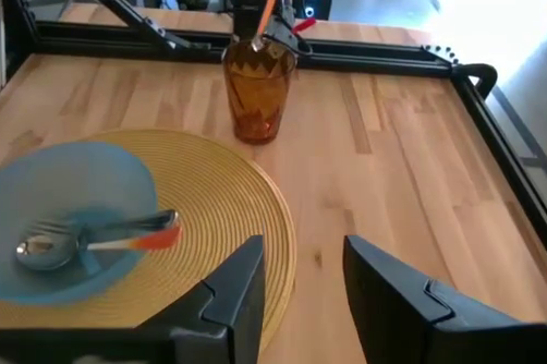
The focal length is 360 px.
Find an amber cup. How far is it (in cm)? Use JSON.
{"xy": [266, 81], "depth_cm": 39.8}
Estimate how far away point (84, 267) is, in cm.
33.8
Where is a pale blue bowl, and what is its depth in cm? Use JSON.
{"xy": [82, 180], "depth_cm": 37.5}
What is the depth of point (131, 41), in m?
0.587
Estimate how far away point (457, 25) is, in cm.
270.7
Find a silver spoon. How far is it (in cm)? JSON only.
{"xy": [48, 249], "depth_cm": 34.2}
